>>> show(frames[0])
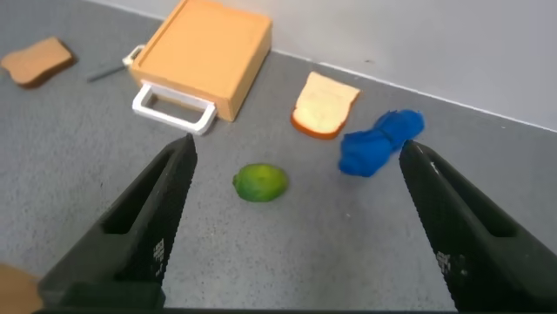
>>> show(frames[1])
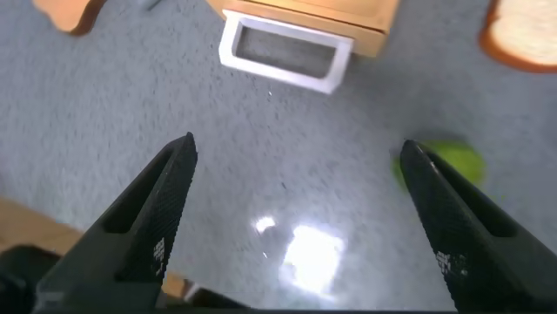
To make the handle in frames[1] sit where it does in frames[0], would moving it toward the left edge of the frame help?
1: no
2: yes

2

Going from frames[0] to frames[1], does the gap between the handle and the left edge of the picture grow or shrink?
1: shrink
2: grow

2

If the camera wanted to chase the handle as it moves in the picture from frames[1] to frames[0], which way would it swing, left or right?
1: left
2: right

1

